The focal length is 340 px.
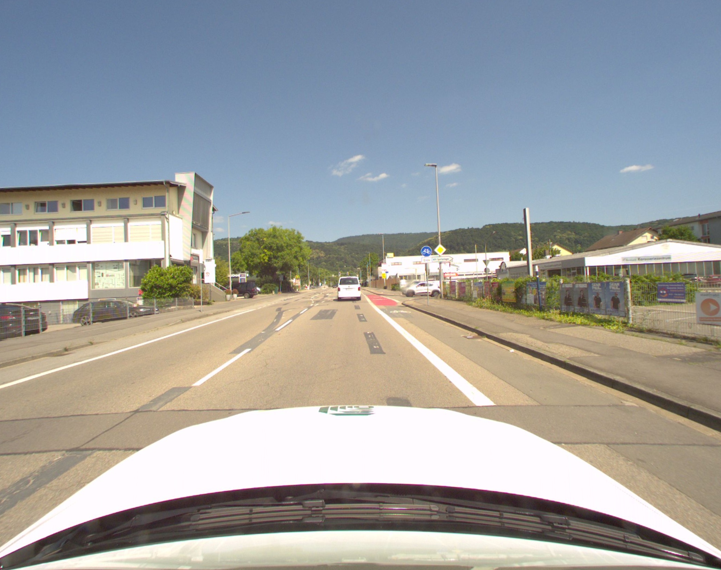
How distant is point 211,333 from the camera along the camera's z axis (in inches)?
453

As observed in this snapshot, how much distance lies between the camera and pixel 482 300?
49.8 feet

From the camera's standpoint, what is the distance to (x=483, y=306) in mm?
15182

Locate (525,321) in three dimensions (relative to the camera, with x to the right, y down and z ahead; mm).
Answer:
(4977, 1089, 10651)

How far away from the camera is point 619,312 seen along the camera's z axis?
883 cm

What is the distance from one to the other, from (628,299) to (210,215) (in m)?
38.2

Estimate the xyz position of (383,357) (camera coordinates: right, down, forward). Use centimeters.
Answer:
(44, 145, 687)

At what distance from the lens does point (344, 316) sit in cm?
1556

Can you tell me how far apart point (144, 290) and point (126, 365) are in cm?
2491

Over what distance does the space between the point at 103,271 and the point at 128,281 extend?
8.54 feet

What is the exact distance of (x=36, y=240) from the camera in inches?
1231

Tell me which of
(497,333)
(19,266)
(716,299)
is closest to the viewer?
(716,299)

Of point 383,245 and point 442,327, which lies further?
point 383,245

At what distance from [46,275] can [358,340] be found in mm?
35424

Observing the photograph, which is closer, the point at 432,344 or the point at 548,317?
the point at 432,344

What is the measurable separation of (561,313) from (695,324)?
3.83m

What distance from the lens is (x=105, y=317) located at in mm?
15337

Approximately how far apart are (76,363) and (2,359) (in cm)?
240

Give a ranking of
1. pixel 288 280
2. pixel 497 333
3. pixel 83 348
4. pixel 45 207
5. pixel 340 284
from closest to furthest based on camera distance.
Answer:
pixel 497 333 → pixel 83 348 → pixel 340 284 → pixel 45 207 → pixel 288 280

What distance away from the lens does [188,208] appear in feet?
106

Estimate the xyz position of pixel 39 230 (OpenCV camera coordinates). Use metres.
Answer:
(-29.36, -4.88, 29.09)

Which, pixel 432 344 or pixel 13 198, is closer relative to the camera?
pixel 432 344

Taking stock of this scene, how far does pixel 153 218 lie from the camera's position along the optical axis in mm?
29648
